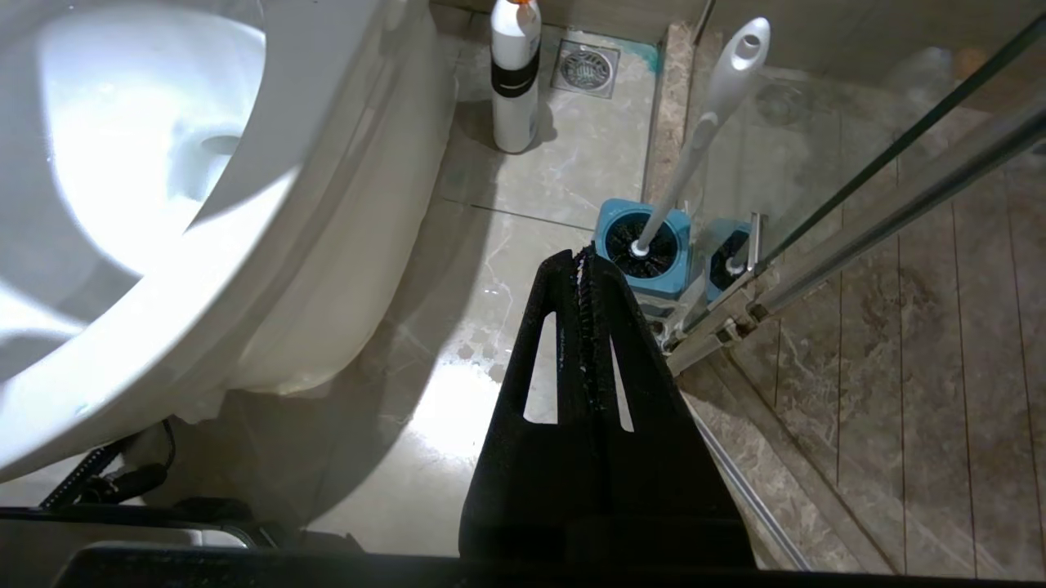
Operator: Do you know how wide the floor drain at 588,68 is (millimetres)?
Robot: 100
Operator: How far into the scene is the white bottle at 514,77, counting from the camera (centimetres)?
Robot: 65.1
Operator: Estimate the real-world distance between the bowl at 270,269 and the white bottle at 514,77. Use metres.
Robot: 0.423
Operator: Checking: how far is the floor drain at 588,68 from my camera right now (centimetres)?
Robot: 86.2
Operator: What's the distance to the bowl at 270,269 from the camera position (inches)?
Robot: 13.7
